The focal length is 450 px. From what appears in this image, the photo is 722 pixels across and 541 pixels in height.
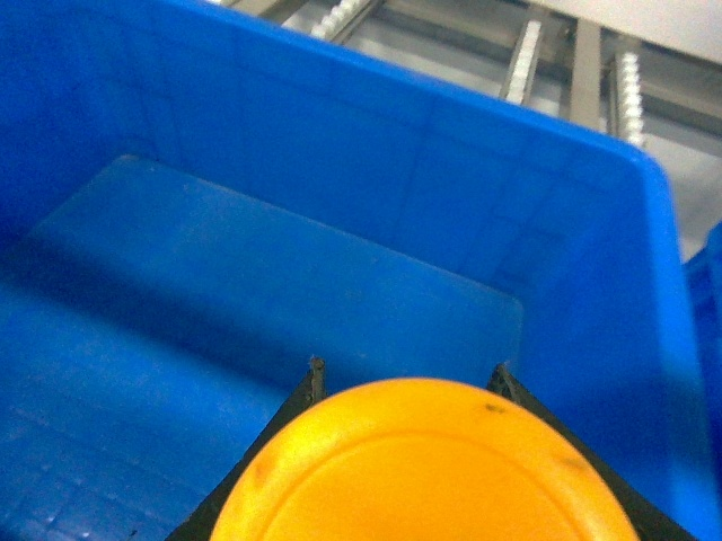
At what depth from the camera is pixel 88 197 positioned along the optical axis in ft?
1.243

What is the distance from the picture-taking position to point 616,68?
74.6 cm

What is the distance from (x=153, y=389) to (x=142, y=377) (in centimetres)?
1.3

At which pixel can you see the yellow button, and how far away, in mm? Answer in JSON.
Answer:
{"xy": [423, 468], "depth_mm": 68}

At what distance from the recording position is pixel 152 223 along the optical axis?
37.4cm

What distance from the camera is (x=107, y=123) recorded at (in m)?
0.380

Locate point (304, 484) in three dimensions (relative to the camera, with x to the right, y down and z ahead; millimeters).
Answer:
(-9, 29, 66)

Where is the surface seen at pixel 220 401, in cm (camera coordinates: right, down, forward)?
(-9.9, 7.9, 30.2)

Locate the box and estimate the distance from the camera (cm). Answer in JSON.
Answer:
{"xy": [395, 170], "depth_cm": 31.7}

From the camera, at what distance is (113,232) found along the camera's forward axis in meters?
0.364

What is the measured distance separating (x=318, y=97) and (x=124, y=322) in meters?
0.210

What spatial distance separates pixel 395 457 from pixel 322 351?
0.883 feet

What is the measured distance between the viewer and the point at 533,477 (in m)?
0.074

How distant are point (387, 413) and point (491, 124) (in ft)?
0.785

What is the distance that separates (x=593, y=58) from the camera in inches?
26.81

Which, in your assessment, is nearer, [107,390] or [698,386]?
[698,386]

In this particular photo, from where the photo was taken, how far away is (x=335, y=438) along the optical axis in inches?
2.90

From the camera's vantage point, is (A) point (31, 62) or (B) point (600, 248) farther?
(A) point (31, 62)

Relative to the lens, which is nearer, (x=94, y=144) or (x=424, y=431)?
(x=424, y=431)
